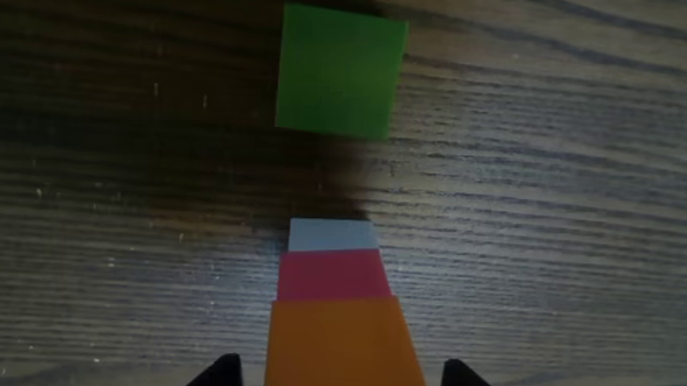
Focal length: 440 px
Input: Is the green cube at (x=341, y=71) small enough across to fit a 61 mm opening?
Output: yes
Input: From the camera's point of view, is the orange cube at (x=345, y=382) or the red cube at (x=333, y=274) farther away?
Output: the red cube
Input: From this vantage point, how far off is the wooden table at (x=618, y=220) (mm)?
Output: 148 mm
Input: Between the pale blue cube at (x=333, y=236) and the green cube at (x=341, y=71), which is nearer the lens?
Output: the green cube
